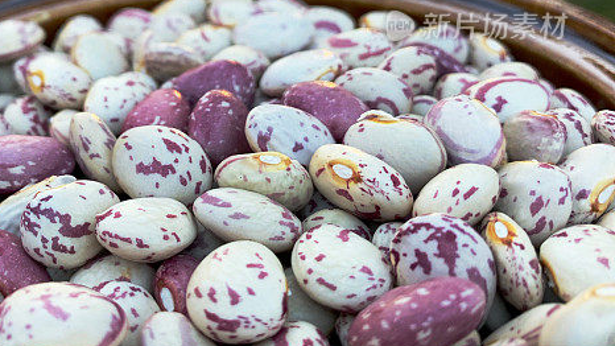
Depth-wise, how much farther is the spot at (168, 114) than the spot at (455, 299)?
~1.1 inches
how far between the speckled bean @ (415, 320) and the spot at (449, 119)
~1.2 inches
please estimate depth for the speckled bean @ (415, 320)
~4.3 inches
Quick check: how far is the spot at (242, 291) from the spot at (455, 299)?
~0.9 inches
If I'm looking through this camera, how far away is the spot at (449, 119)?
~5.2 inches
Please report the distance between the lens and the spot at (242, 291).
~4.5 inches
